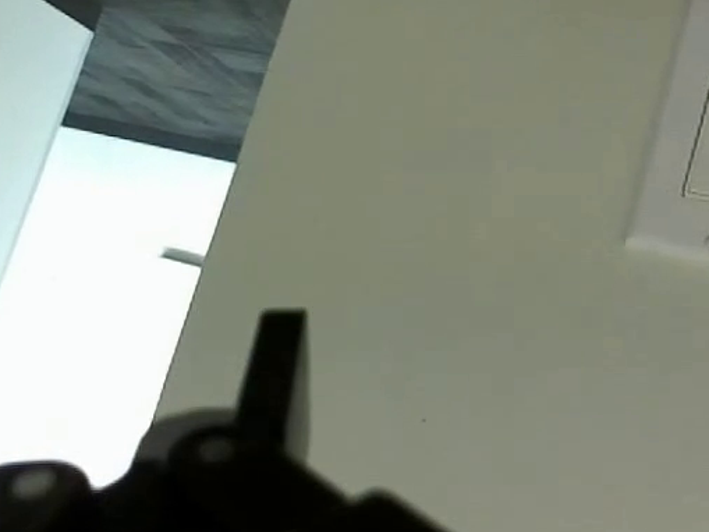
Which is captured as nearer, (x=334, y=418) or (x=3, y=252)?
(x=334, y=418)

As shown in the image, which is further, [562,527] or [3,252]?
[3,252]

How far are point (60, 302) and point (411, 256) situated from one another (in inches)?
194.50

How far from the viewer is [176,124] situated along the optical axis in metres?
5.099

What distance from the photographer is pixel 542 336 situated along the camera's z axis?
416 mm

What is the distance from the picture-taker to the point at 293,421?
134 millimetres

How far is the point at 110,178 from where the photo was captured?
17.563ft

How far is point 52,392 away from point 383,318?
16.120 ft

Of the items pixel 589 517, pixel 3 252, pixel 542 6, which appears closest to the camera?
pixel 589 517

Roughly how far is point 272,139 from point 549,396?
0.587 feet

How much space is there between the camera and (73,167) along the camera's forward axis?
17.490 ft

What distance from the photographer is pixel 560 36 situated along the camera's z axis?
0.441 metres

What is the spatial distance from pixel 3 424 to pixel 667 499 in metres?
5.013

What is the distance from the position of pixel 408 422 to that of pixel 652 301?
11.1 cm

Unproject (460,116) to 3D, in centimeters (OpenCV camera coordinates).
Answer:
(4.7, -6.7, 45.1)

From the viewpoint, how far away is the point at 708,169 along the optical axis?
0.402 metres

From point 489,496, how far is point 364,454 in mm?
56

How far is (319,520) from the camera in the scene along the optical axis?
0.318 ft

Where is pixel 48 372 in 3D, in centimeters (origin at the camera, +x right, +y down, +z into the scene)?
(-150.1, 52.2, 509.5)

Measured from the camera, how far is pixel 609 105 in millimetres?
426

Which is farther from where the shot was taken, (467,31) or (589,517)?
(467,31)

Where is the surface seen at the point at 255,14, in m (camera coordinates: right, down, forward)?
(-0.335, -0.857, 3.468)

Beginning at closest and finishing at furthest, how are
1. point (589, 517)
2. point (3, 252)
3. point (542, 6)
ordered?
point (589, 517) < point (542, 6) < point (3, 252)
